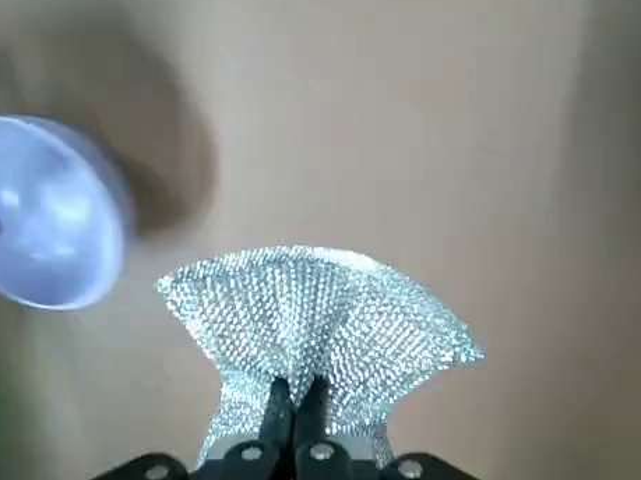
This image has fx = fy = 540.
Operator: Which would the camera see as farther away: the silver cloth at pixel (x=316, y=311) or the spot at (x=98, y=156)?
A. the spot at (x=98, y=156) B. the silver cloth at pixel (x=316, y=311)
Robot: A
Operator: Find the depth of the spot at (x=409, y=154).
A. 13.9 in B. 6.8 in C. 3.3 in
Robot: A
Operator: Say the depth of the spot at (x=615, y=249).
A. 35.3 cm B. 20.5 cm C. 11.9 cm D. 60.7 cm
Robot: A
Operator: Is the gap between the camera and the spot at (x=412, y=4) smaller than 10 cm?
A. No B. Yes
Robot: A
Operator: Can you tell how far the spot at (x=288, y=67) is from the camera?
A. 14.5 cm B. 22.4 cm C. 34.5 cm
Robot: C
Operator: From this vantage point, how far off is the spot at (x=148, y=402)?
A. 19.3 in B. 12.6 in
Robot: A
